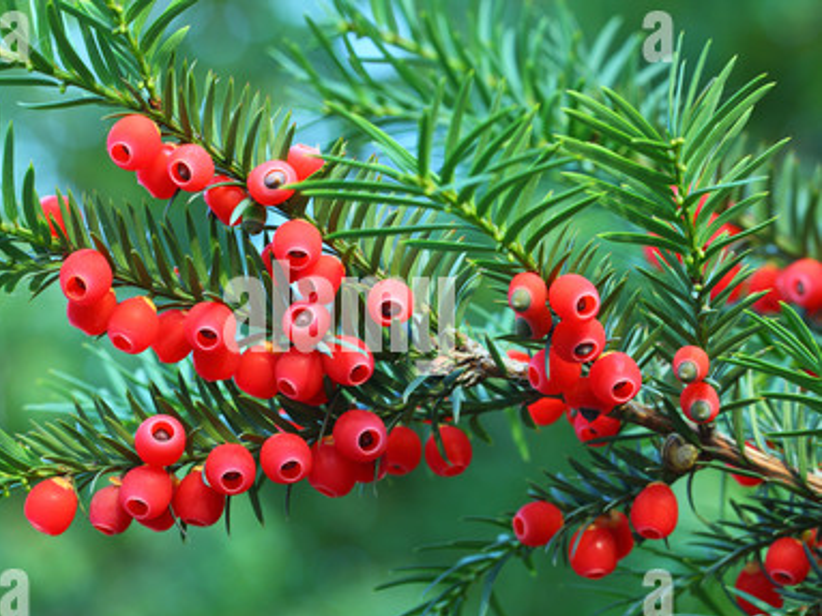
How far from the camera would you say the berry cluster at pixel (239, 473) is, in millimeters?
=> About 269 mm.
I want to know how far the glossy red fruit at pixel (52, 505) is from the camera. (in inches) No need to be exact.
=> About 11 in.
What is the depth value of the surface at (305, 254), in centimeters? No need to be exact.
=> About 26 cm.
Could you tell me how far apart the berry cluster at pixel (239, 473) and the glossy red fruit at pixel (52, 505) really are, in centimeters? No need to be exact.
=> About 4 cm.
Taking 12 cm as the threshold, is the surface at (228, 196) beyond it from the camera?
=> Yes.
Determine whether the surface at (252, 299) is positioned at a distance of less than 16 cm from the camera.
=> No.
